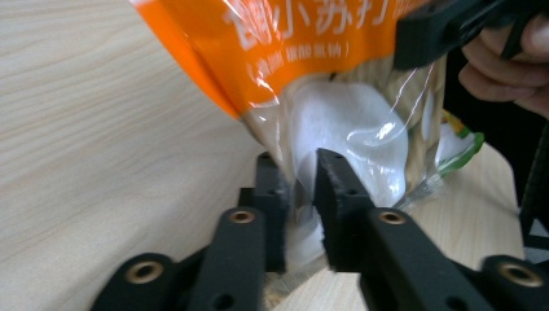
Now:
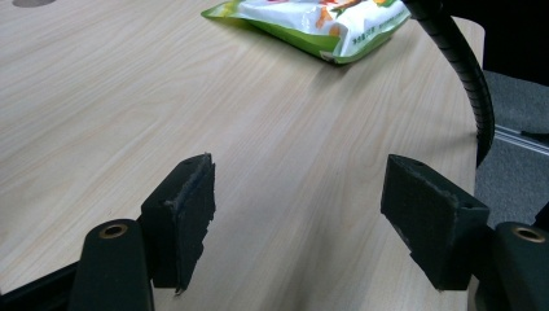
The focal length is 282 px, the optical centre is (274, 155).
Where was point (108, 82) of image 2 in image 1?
[74, 129]
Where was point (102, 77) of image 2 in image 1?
[67, 116]
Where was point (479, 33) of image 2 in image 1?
[509, 172]
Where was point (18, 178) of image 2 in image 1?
out of view
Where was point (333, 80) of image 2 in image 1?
hidden
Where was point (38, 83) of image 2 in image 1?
out of view
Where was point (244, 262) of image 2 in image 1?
out of view
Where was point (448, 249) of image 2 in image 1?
on the gripper
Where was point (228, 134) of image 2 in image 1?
hidden
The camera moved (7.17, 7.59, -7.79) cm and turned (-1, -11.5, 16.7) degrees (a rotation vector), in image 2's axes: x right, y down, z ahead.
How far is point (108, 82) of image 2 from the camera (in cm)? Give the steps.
Match in image 1: (74, 129)
Lens distortion: small
With the camera's turn undone = (74, 129) rotated by (1, 11.5, -16.7) degrees = (149, 172)
Shift in y = 172 - 82 = 90 px
Pixels from centre = 172 - 155 = 17 px
Depth = (focal length · move down - pixels from centre · move ahead) / shift = (282 · 7.59 - 17 · (-7.79)) / 90 = (2140.38 - (-132.43)) / 90 = 2272.81 / 90 = 25.3 cm
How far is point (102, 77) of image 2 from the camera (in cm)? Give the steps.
Match in image 1: (67, 116)
Lens distortion: small
With the camera's turn undone = (67, 116) rotated by (1, 11.5, -16.7) degrees = (140, 162)
Shift in y = 162 - 77 = 85 px
Pixels from centre = 162 - 155 = 7 px
Depth = (focal length · move down - pixels from centre · move ahead) / shift = (282 · 7.59 - 7 · (-7.79)) / 85 = (2140.38 - (-54.53)) / 85 = 2194.91 / 85 = 25.8 cm
